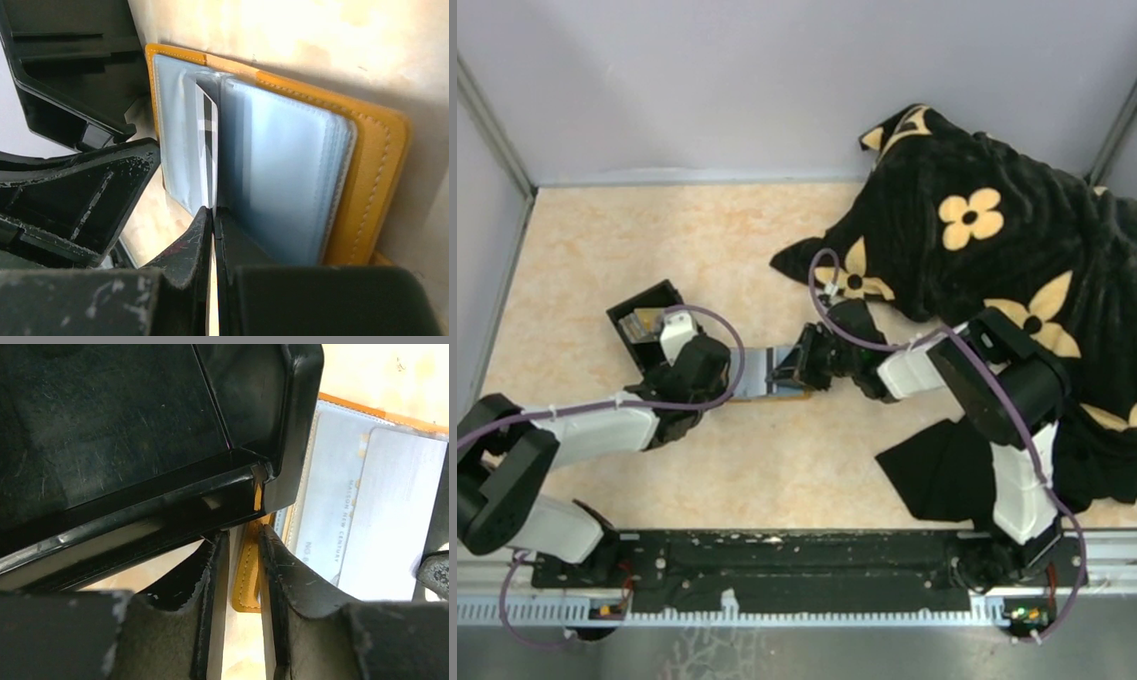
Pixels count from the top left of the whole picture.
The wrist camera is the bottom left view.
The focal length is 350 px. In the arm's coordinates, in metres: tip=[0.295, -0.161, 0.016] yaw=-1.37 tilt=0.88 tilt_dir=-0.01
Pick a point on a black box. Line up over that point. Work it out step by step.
Black box: at (98, 401)
Spot straight below the gripper: (241, 532)
Error right in the image: about -0.058 m
Error up in the image: about 0.054 m
Image right, in the arm's axes = (cos(yaw), sin(yaw)) = (cos(-1.37), sin(-1.37)) = (0.199, -0.980)
Image up, in the arm's axes = (-sin(yaw), cos(yaw)) = (0.980, 0.199)
Move = error right * image right + error up * image up = -0.058 * (0.199, -0.980) + 0.054 * (0.980, 0.199) = (0.041, 0.068) m
Target = tip + move = (0.295, -0.161) + (0.041, 0.068) = (0.336, -0.093) m
Distance to move = sqrt(0.041^2 + 0.068^2) = 0.079 m
Lined up already (within 0.02 m)? 0.079 >= 0.02, so no
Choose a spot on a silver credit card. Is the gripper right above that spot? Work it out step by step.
Silver credit card: at (398, 512)
Spot straight below the gripper: (241, 532)
Error right in the image: about 0.083 m
Error up in the image: about 0.007 m
Image right, in the arm's axes = (cos(yaw), sin(yaw)) = (cos(-1.37), sin(-1.37)) = (0.199, -0.980)
Image up, in the arm's axes = (-sin(yaw), cos(yaw)) = (0.980, 0.199)
Move = error right * image right + error up * image up = 0.083 * (0.199, -0.980) + 0.007 * (0.980, 0.199) = (0.023, -0.080) m
Target = tip + move = (0.295, -0.161) + (0.023, -0.080) = (0.318, -0.241) m
Distance to move = sqrt(0.023^2 + (-0.080)^2) = 0.083 m
Lined up (within 0.02 m)? 0.083 >= 0.02, so no
